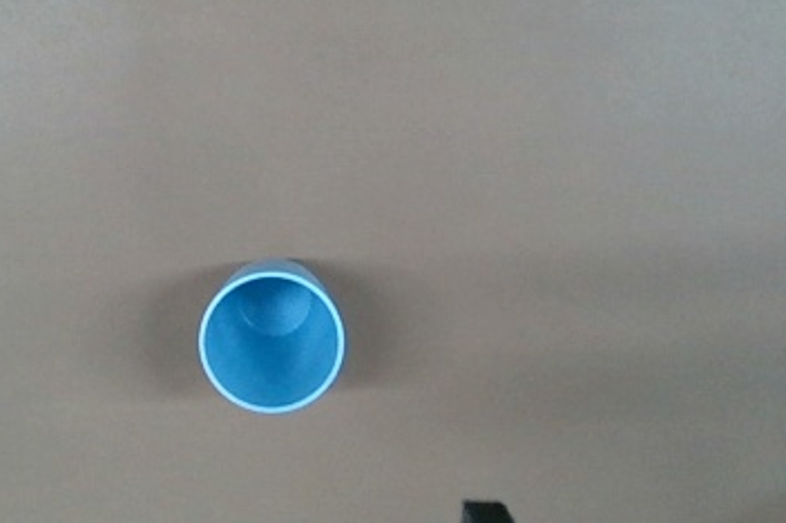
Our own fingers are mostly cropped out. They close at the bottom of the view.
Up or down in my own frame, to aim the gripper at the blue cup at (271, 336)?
down
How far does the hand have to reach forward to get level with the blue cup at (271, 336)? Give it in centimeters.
39.7 cm
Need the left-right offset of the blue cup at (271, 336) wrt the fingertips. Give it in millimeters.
right by 14 mm
